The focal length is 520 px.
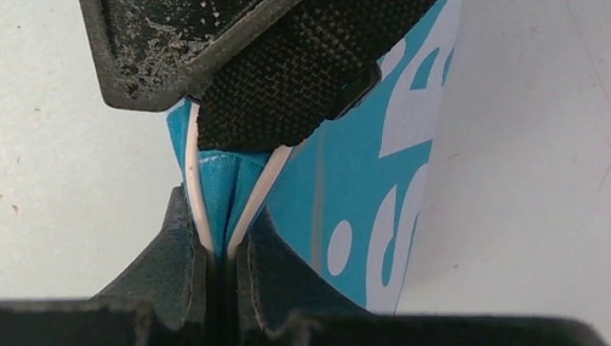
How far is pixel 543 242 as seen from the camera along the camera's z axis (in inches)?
14.24

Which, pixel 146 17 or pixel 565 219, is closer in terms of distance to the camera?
pixel 146 17

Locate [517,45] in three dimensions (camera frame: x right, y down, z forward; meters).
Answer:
(0.125, -0.077, 0.329)

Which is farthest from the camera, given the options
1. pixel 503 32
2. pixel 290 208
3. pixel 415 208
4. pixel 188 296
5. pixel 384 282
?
pixel 503 32

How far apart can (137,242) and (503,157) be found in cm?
22.5

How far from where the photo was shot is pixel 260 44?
0.09m

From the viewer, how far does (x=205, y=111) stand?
3.64 inches

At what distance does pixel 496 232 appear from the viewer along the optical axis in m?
0.35

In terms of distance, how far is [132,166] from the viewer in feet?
0.88

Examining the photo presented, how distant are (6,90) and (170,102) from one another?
196mm

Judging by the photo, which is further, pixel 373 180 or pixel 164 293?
pixel 373 180

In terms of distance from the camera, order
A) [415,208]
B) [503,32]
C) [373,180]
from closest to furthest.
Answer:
1. [373,180]
2. [415,208]
3. [503,32]

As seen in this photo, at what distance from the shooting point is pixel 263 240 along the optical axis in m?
0.10

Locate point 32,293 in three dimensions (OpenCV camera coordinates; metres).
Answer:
(-0.145, 0.064, 0.263)

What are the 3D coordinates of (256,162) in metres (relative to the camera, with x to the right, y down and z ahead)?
(-0.010, -0.002, 0.099)

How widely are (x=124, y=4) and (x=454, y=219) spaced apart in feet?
0.95

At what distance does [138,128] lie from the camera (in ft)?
0.87

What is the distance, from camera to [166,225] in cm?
11.1

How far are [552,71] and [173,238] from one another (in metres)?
0.30

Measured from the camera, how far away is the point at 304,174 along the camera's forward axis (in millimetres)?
165

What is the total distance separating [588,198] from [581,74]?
80mm

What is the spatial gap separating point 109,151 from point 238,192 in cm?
18.6
